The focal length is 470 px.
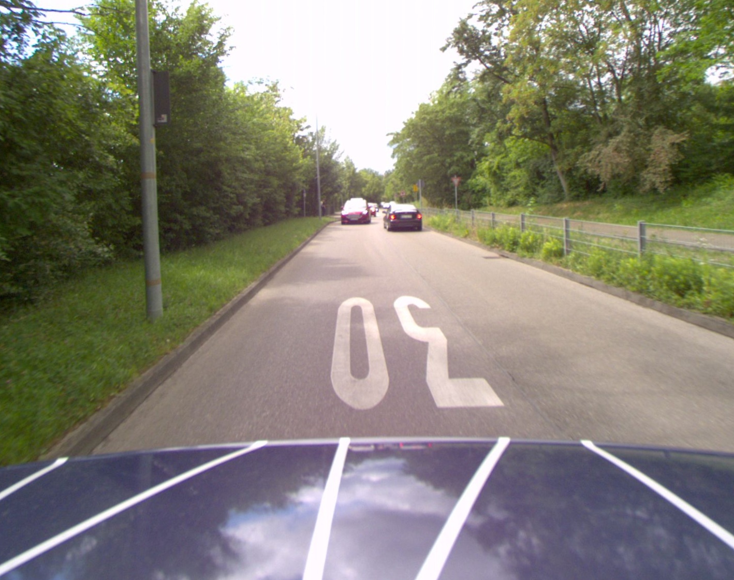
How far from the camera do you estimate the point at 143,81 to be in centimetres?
494

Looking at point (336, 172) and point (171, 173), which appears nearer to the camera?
point (171, 173)

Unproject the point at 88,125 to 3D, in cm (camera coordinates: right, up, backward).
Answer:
(-371, 215, -579)

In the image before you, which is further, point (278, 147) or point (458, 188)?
point (458, 188)

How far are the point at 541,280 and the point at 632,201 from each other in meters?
16.0

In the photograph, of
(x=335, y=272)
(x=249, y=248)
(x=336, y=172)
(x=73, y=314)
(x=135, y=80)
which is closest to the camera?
(x=135, y=80)

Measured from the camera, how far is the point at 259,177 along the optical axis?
2030 cm

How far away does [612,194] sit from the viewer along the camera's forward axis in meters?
24.6

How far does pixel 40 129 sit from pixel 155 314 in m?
2.34

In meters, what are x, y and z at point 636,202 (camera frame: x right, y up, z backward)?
(12.23, 4.05, -21.68)

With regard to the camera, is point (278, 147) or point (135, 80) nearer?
point (135, 80)

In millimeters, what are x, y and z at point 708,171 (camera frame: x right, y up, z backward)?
(14407, 5077, -20043)

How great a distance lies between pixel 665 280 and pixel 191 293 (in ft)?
21.3

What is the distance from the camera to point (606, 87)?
23.6 m

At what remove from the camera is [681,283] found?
6.26 metres

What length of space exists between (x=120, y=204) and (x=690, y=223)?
1729cm

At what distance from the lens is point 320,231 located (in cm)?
2333

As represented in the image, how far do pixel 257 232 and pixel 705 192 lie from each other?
18068 mm

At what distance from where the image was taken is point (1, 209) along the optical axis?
4.51 meters

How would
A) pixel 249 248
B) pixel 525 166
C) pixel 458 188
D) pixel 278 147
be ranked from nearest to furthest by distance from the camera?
pixel 249 248
pixel 278 147
pixel 525 166
pixel 458 188

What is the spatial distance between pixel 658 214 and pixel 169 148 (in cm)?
1793

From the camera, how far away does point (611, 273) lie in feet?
26.5

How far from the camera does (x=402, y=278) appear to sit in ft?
33.2
